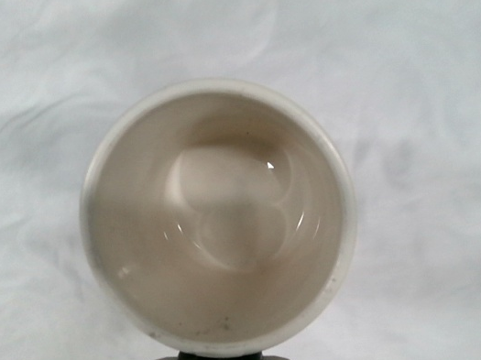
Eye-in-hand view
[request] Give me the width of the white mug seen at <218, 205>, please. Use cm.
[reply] Roughly 9.6 cm.
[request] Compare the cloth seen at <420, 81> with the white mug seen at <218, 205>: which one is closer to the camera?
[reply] The white mug.
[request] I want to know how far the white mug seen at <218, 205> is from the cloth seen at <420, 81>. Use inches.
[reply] Roughly 7.6 in.
